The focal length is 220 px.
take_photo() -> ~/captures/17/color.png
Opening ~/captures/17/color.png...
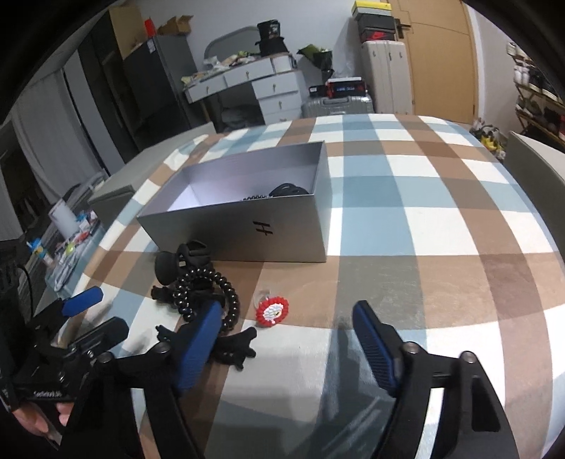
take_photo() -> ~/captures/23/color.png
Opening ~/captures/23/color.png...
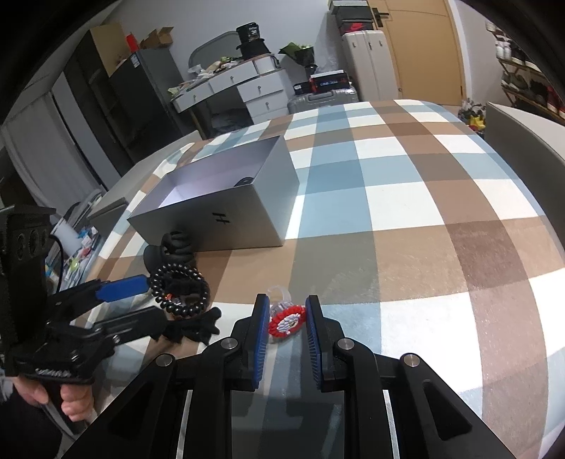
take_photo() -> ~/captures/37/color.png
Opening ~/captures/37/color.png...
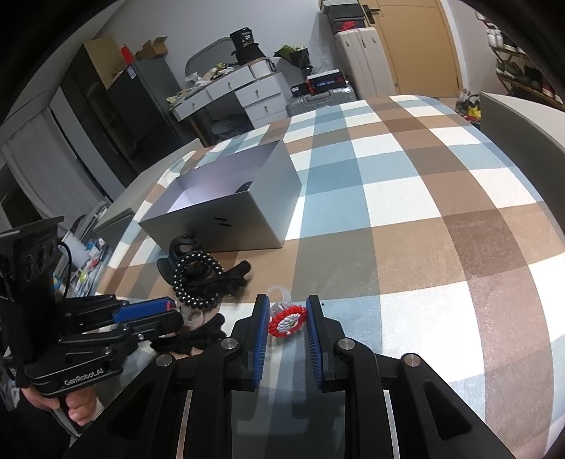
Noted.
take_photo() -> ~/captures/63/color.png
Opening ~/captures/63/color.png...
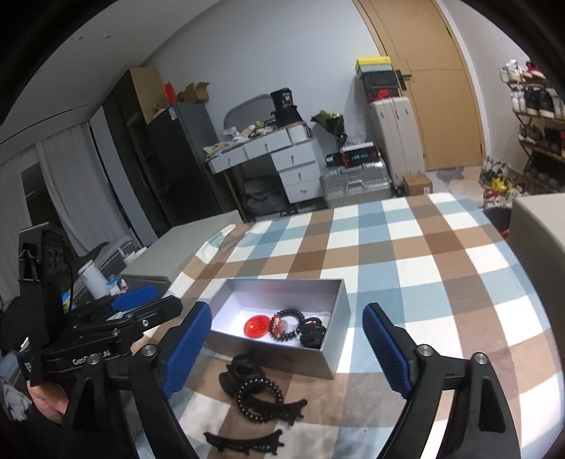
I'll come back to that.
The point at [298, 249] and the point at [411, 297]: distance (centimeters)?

26.0 centimetres.

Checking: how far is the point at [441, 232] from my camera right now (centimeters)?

32.7 centimetres.

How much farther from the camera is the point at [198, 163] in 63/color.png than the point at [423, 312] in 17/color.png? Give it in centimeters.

168.4 centimetres.

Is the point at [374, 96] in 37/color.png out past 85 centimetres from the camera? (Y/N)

Y.

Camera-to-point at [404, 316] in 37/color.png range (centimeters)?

11.4 centimetres.

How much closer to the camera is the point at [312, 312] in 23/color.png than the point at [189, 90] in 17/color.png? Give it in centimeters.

126.5 centimetres.

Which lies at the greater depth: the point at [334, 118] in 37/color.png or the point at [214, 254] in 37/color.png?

The point at [334, 118] in 37/color.png.

